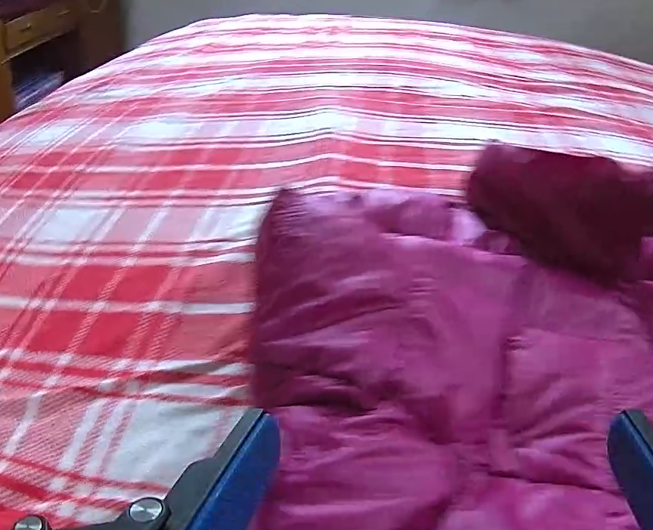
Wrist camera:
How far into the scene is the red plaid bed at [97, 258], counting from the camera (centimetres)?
Somewhere near 27.9 cm.

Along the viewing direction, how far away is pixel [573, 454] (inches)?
Maybe 5.2 in.

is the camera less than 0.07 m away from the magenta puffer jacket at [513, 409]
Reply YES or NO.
NO

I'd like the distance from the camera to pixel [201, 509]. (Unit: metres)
It's 0.077 m away.

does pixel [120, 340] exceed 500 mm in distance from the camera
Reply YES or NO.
NO

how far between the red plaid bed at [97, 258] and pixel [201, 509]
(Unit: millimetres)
Around 243 mm, point to point.

